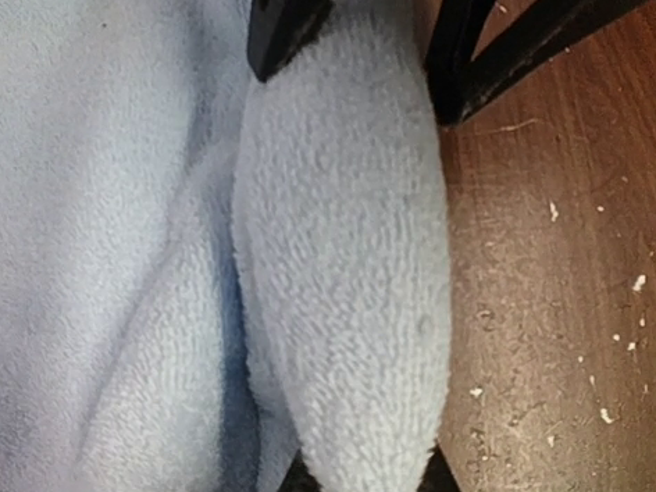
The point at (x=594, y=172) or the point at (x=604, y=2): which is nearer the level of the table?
the point at (x=594, y=172)
